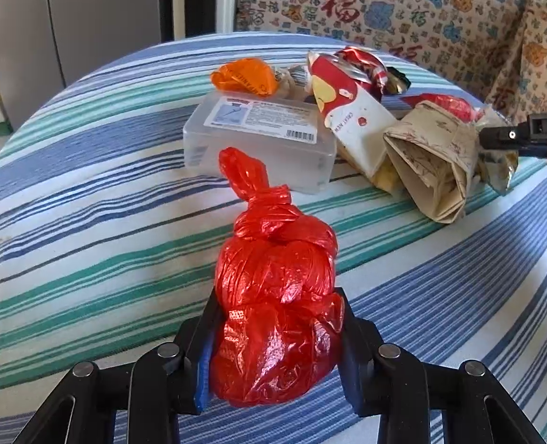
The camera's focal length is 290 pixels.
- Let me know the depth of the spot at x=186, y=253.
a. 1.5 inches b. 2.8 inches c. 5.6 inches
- c.
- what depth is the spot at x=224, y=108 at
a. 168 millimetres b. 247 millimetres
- a.
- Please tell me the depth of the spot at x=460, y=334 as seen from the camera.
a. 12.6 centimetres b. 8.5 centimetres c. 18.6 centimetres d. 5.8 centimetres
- a.
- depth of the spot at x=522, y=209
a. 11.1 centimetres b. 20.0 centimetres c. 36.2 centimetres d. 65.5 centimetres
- b.
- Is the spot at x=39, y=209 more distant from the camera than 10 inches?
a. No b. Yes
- a.
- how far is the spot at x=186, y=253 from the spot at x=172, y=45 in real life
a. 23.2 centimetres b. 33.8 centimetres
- b.
